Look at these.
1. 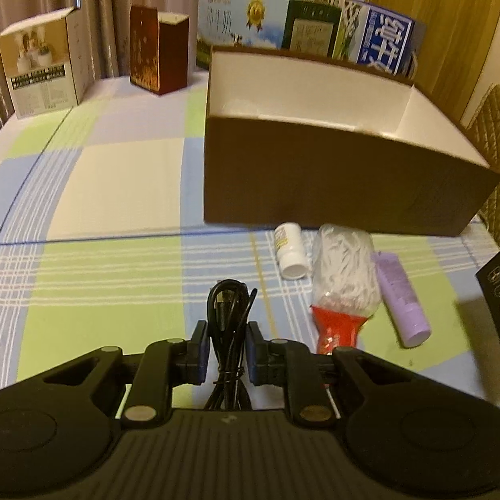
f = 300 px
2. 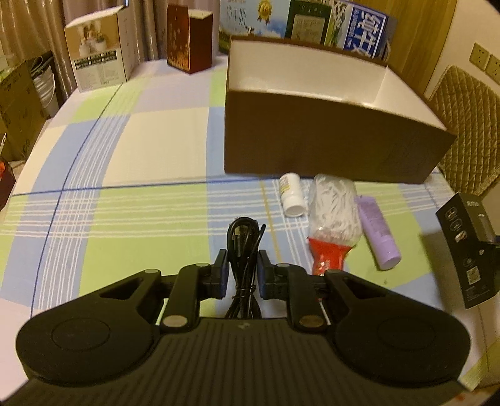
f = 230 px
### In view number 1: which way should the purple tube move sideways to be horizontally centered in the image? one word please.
Left

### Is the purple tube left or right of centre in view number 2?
Right

